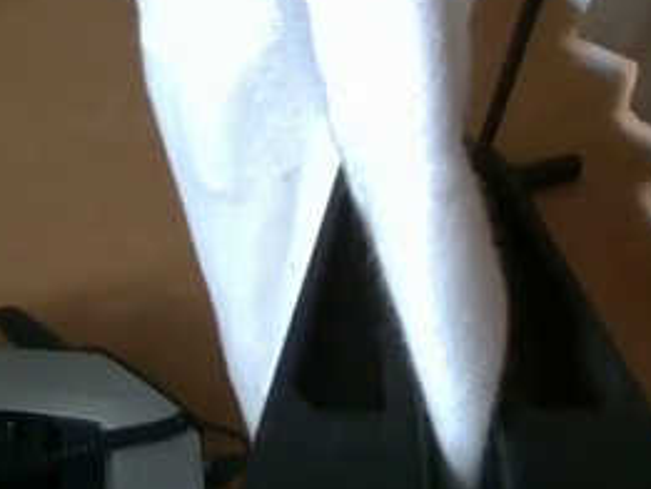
camera to the surface at x=103, y=328 distance pls
1: 68 centimeters
2: 120 centimeters
2: 120 centimeters
the depth at the surface at x=41, y=198?
1: 129 centimeters
2: 219 centimeters
3: 371 centimeters
1: 129 centimeters
What distance separates the surface at x=155, y=195 from the camera?
1: 27 centimeters
2: 129 centimeters
3: 60 centimeters
2: 129 centimeters
How far is the surface at x=76, y=53 to the surface at x=41, y=198?
1: 72 centimeters
2: 46 centimeters
3: 29 centimeters
4: 112 centimeters
3: 29 centimeters
Is the gap between the camera and the surface at x=587, y=33 smaller than 300 centimeters?
1: No
2: Yes
2: Yes
What is the depth value of the surface at x=118, y=153?
1: 133 centimeters
2: 70 centimeters
1: 133 centimeters
